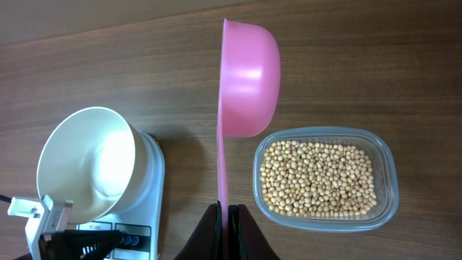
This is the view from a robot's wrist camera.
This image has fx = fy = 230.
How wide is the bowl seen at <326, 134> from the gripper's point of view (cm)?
15.9
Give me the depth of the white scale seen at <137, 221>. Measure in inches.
14.6
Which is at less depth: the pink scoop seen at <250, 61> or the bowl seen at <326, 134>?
pink scoop
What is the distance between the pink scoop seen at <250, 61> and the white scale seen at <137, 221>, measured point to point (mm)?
349
